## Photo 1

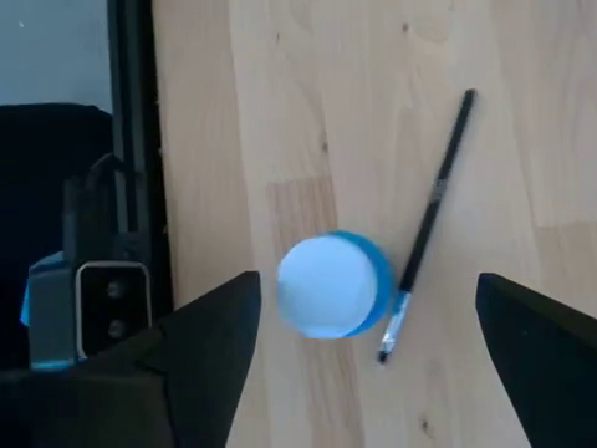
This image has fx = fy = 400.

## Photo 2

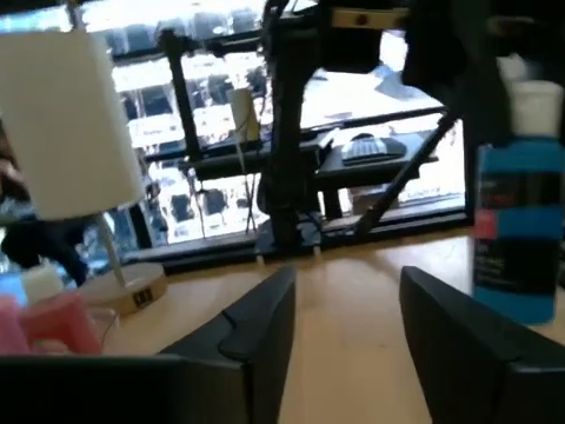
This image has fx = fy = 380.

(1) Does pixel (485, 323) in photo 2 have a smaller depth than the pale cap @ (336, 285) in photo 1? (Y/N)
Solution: Y
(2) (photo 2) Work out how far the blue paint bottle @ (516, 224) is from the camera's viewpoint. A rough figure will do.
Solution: Approx. 7 inches
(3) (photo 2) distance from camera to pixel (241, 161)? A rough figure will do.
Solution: Approx. 46 inches
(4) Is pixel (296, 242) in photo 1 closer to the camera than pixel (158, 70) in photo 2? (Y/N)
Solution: Y
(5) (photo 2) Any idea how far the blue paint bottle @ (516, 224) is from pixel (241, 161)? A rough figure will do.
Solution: Approx. 41 inches
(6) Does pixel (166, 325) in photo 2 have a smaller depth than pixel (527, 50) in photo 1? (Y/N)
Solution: N
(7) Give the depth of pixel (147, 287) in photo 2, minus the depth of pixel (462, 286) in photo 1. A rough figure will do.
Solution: 18 inches
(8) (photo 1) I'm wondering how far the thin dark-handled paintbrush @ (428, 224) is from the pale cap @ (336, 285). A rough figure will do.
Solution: Approx. 4 inches
